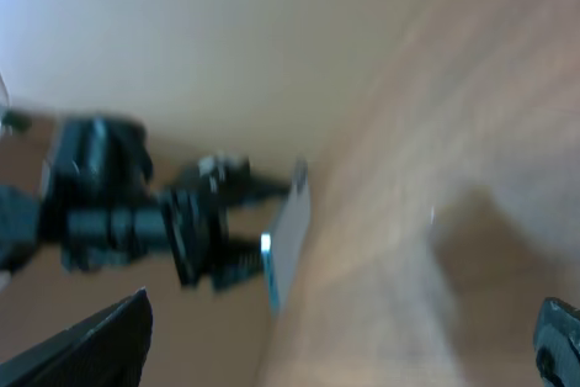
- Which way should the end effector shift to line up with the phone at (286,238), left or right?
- Left, that's it.
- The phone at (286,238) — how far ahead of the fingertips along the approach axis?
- 8.0 inches ahead.
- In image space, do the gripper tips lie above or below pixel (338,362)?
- In the camera image, the gripper tips are above pixel (338,362).
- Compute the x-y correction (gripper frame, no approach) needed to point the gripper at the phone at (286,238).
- The gripper should go 1.9 inches to the left and 4.6 inches down.
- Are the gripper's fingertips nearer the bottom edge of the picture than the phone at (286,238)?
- Yes.
